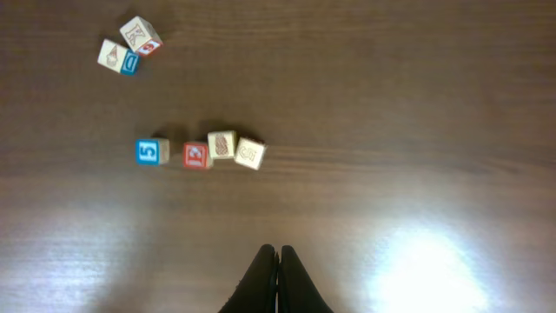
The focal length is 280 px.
Width-wise, the red-edged block at (197, 160) comes in at 3.2cm.
The camera's distance to the red-edged block at (197, 160) comes out to 34.9cm.
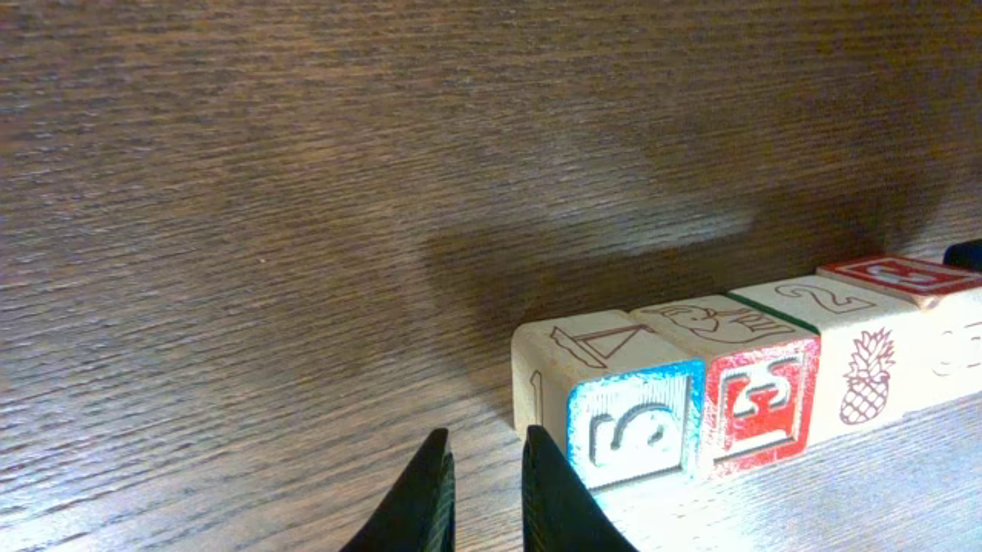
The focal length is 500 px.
Width-wise, the block at (608, 384) comes in at 4.1cm.
The camera's distance to the block at (608, 384) comes out to 9.4cm.
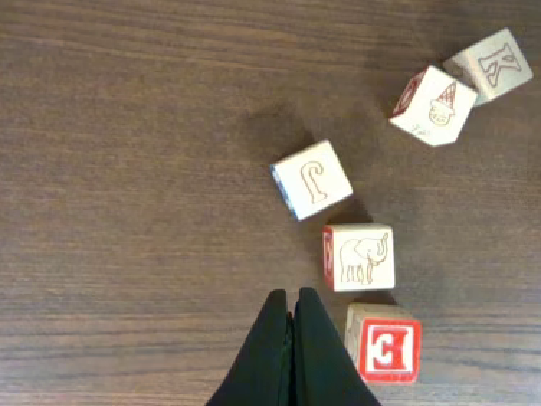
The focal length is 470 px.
The camera's distance to the block at (311, 177) comes out to 23.1cm.
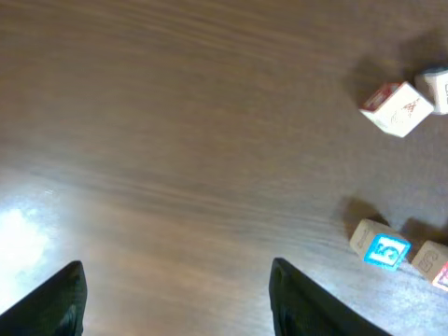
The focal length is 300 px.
The camera's distance to the blue-printed block at (389, 247) comes out to 26.1cm.
